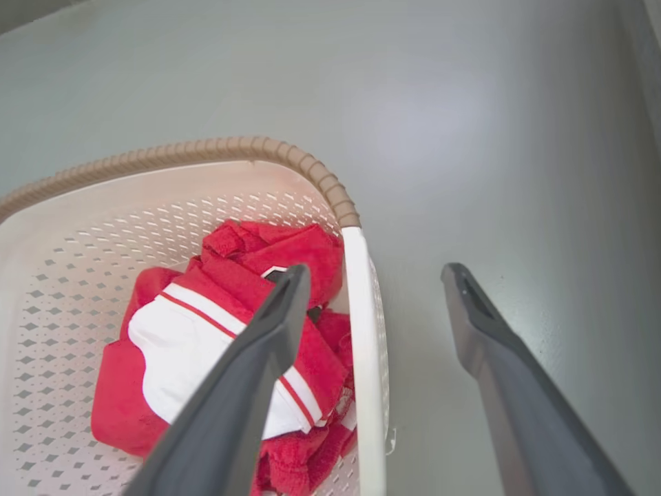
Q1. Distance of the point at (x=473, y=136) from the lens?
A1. 29.4 centimeters

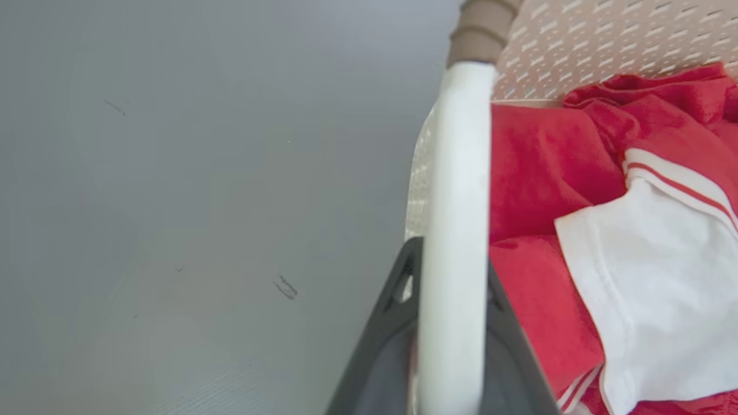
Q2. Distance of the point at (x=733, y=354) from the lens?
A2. 15.1 centimeters

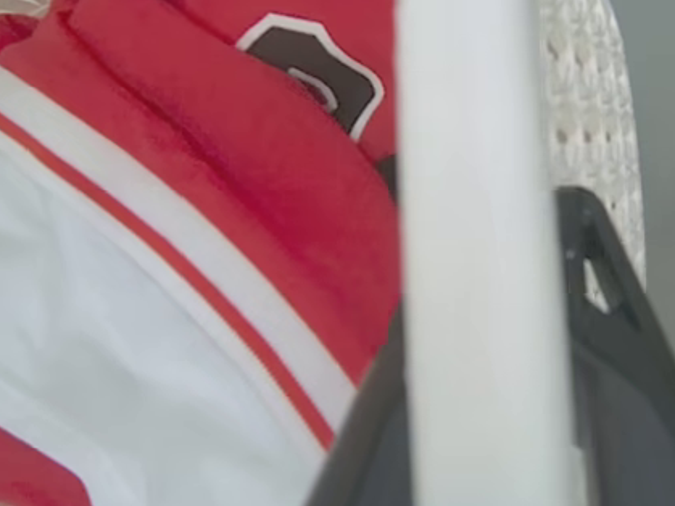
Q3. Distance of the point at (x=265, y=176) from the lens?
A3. 16.2 centimeters

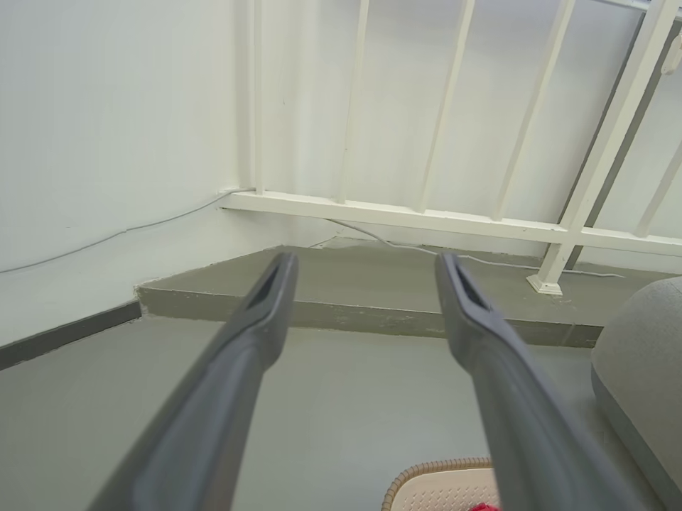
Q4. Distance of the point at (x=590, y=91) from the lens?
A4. 81.2 centimeters

